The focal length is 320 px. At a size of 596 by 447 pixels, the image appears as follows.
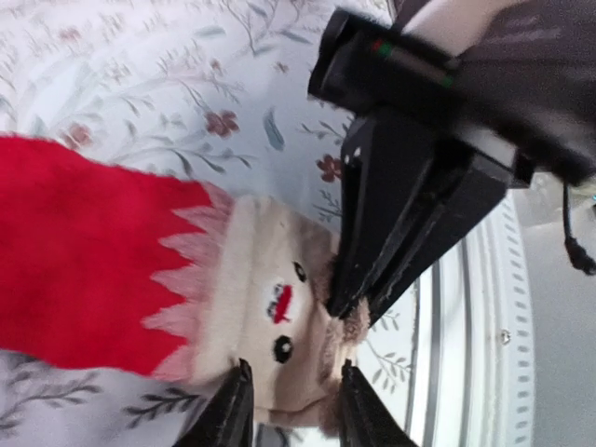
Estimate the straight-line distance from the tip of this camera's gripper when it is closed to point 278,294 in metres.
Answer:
0.031

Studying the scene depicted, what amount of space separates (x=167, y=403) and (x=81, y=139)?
0.388 ft

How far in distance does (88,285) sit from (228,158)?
86 mm

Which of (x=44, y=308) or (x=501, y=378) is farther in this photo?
(x=501, y=378)

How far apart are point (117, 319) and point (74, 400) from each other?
3.9 cm

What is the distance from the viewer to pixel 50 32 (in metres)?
0.135

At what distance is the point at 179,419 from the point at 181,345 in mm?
34

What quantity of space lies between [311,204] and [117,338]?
0.104 metres

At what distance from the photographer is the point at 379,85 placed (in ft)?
0.284

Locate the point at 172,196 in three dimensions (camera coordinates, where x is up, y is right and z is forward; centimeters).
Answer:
(0.8, -4.6, 11.3)

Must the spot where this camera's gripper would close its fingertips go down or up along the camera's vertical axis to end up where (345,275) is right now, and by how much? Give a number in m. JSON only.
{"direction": "up", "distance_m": 0.032}

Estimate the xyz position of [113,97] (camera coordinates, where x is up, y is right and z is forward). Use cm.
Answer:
(6.2, -9.3, 13.6)

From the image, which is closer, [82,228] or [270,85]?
[82,228]

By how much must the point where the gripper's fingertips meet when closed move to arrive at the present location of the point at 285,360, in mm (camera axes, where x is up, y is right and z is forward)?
(2, -4, 11)

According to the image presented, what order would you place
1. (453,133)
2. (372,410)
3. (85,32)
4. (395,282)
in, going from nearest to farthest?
(372,410)
(453,133)
(395,282)
(85,32)

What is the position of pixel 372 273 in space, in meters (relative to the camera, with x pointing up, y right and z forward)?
(-0.019, 0.027, 0.109)

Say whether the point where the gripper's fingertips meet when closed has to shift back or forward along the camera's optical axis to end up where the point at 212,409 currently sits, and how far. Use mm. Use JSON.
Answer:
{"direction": "back", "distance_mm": 26}

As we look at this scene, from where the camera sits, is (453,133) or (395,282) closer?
(453,133)

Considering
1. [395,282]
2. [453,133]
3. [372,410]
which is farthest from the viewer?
[395,282]

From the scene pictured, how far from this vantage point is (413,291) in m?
0.157

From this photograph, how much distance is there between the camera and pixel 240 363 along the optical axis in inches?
3.76

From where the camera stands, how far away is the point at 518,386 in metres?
0.158

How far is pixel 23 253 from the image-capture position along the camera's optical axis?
0.267 feet

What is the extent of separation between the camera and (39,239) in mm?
86

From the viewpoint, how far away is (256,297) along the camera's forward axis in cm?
10.5

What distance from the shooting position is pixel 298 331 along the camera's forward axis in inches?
4.26

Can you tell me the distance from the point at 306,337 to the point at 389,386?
5.7 centimetres
